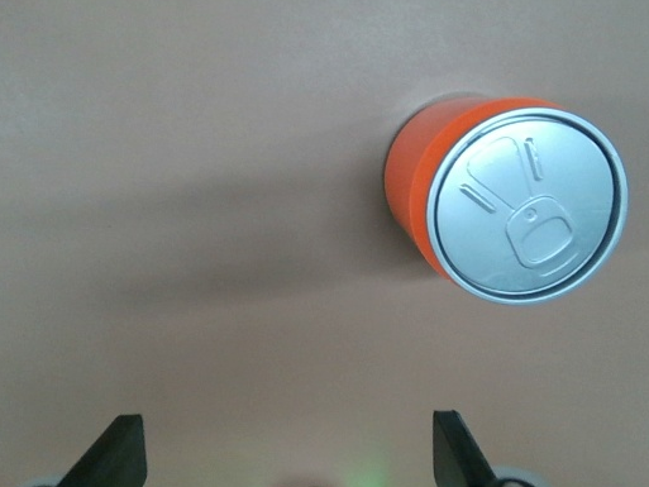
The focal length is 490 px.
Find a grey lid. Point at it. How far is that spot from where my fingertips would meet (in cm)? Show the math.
Where the fingertips would meet: pixel (289, 419), depth ≈ 16.4 cm
Grey lid: pixel (528, 197), depth ≈ 39.5 cm
Forward = object depth - fingertip depth = 39.5 - 16.4 = 23.1 cm
Right of the fingertips ≈ 17.8 cm
Down from the fingertips ≈ -9.5 cm
Total distance = sqrt(forward^2 + right^2 + down^2) = sqrt(23.1^2 + 17.8^2 + (-9.5)^2) = 30.7 cm
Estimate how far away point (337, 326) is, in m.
0.65
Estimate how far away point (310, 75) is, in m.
0.56
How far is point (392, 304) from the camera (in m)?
0.64
